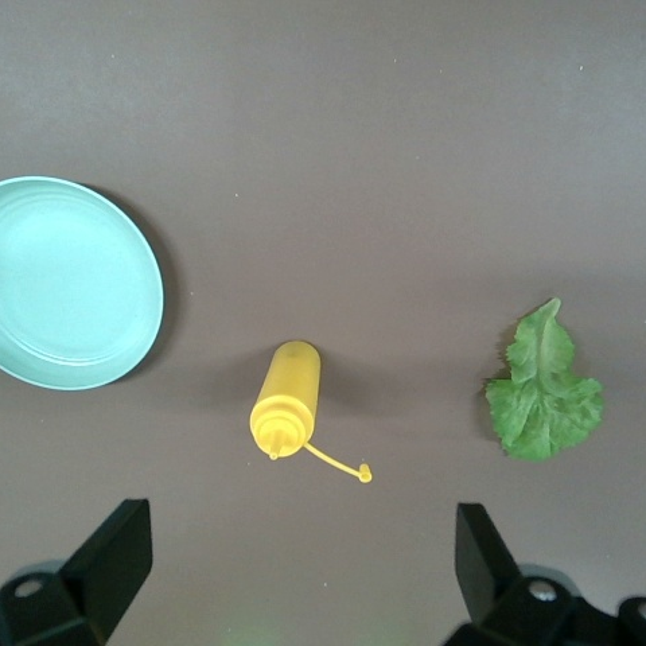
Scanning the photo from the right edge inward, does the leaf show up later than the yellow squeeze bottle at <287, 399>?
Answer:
No
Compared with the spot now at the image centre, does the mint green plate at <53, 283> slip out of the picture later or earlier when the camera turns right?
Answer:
Earlier
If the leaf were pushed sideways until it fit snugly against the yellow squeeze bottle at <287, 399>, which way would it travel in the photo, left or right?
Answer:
Left
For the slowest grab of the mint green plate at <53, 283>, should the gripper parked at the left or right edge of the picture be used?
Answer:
Right
